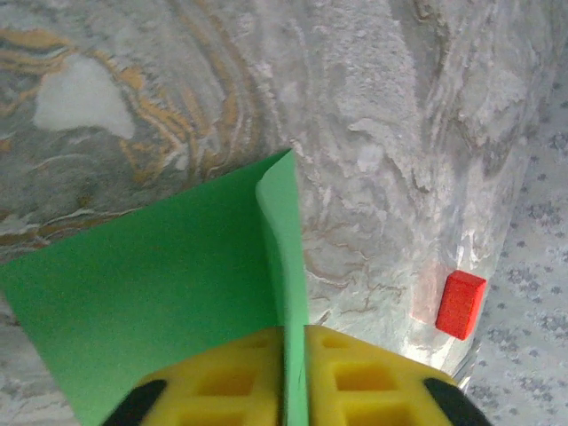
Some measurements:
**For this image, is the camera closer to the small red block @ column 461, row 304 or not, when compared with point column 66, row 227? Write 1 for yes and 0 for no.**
0

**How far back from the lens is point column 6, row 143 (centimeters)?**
7.3 cm

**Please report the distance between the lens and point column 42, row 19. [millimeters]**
71 mm

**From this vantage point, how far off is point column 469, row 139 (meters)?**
0.284 m

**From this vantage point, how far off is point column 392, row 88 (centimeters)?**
17.8 cm

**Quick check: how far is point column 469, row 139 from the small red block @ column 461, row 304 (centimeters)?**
16.3 cm

